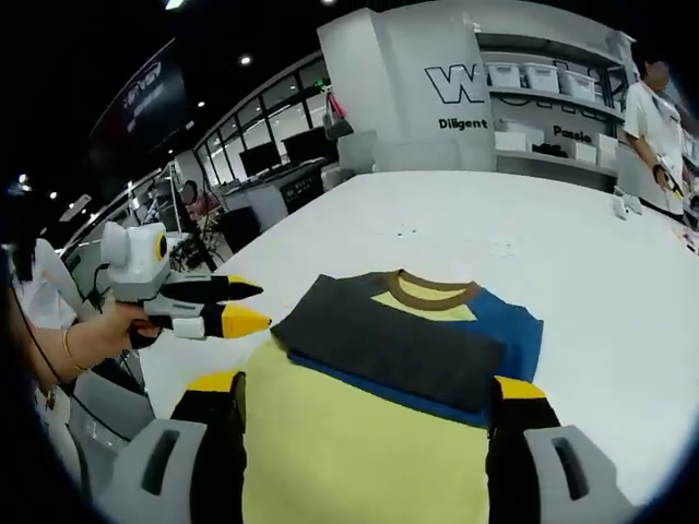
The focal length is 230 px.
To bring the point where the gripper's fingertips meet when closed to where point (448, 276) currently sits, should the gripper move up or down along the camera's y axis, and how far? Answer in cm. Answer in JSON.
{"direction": "up", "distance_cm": 5.1}

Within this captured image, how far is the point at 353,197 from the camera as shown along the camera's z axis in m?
0.81

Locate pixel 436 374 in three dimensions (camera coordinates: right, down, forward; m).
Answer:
(0.079, 0.109, 0.223)

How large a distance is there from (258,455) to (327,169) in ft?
8.21

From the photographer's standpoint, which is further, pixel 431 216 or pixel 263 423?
pixel 431 216

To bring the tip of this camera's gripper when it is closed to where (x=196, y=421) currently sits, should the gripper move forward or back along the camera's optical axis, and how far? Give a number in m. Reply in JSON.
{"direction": "back", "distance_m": 0.074}

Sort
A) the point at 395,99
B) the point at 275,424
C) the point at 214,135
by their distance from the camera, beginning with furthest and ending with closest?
the point at 214,135 → the point at 395,99 → the point at 275,424

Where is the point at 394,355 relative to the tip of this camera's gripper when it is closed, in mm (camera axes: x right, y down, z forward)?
(26, 40, 128)

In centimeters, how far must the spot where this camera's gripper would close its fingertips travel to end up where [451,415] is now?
12.6

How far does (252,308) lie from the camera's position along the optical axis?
1.310 feet

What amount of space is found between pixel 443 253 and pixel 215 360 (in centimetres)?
44.4

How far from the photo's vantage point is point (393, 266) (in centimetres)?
40.7

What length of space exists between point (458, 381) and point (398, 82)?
277.9 cm

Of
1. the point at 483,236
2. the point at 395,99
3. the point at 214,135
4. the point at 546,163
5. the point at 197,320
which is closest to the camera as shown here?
the point at 197,320

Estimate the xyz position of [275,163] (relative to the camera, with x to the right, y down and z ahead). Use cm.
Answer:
(-118.5, -151.0, 271.9)

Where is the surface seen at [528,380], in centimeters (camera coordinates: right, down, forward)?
(17.1, 11.1, 17.5)

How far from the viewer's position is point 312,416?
0.706 feet

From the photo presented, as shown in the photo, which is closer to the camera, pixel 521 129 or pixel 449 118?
pixel 521 129

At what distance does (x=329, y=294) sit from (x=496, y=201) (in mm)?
519

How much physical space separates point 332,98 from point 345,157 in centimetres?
77.9

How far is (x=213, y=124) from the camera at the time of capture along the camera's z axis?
384.0 centimetres

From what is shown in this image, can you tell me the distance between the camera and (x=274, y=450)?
0.18m

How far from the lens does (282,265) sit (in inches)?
19.88

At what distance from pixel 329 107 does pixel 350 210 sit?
7.340 feet

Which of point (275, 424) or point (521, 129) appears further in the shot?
point (521, 129)

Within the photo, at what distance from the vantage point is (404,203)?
64.9 centimetres

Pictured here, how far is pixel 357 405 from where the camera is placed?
0.22 meters
